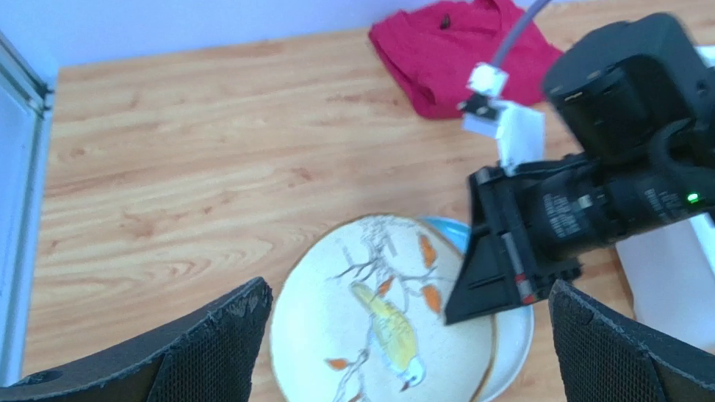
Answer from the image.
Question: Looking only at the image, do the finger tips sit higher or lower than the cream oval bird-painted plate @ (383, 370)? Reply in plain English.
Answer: In the image, the finger tips appear higher than the cream oval bird-painted plate @ (383, 370).

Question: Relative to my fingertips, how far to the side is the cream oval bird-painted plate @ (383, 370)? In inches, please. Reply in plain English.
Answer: 1 inch to the left.

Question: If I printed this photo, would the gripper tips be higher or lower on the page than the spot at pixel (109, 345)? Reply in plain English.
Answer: In the photo, the gripper tips appear higher than the spot at pixel (109, 345).

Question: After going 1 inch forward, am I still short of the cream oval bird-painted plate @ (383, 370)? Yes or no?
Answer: yes

